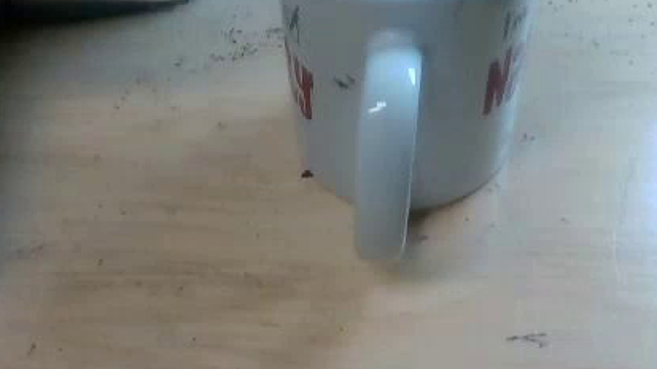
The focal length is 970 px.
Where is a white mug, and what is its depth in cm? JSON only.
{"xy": [409, 34], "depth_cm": 27.9}
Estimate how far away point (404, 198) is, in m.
0.29
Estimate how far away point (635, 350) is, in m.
0.30
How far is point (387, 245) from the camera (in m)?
0.30
